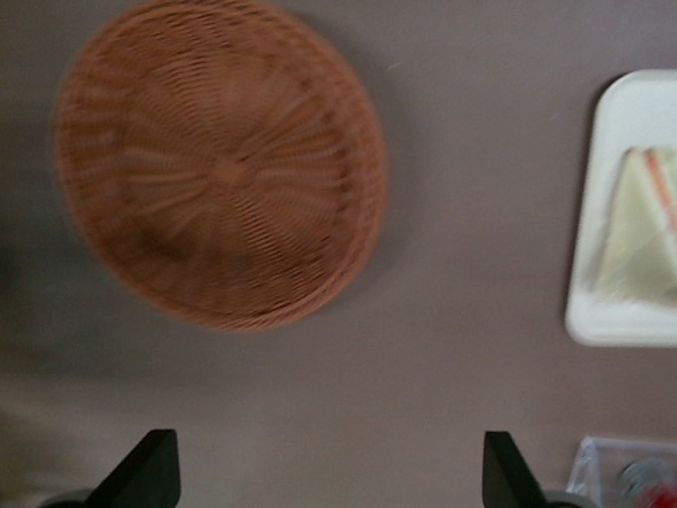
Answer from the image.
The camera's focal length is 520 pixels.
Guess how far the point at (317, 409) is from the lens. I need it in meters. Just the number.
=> 0.600
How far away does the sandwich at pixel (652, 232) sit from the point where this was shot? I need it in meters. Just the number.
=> 0.476
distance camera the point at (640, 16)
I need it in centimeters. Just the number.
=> 42.4
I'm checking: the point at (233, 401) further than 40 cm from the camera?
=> yep
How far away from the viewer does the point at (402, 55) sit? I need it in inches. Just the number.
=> 18.0
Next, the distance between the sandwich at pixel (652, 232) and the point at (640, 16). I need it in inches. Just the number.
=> 7.5
